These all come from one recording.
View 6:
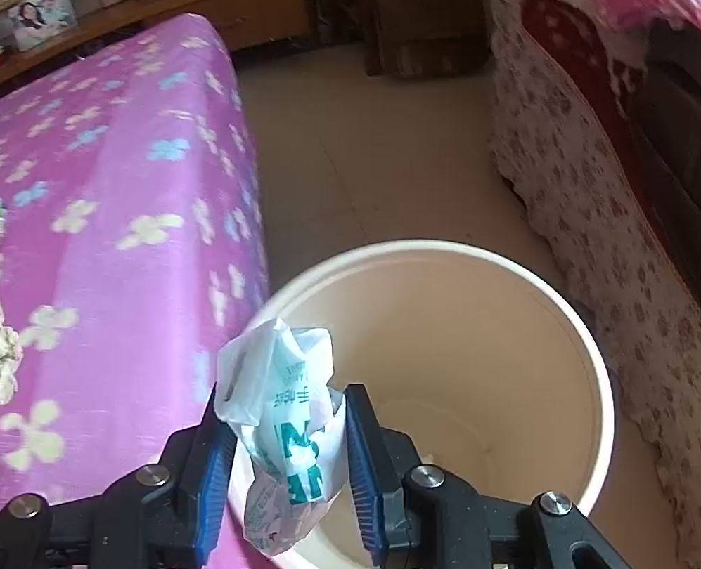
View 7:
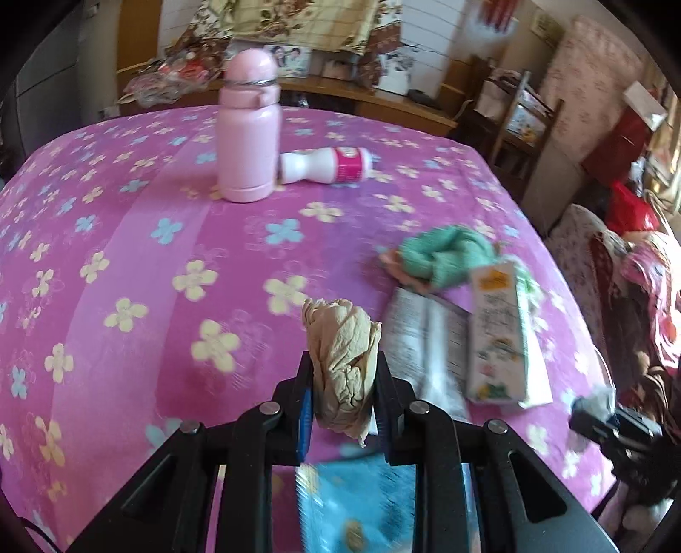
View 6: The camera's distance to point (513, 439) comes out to 40.4 cm.
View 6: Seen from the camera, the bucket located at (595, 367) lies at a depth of 26.0 cm.
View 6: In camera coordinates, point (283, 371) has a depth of 9.4 cm.
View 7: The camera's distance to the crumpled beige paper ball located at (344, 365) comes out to 9.9 cm.
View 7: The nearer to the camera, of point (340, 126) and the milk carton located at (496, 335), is the milk carton located at (496, 335).
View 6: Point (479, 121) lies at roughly 111.2 cm from the camera.
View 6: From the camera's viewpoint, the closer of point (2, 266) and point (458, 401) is point (2, 266).
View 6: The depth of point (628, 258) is 49.5 cm.
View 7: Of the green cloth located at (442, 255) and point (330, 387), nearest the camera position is point (330, 387).
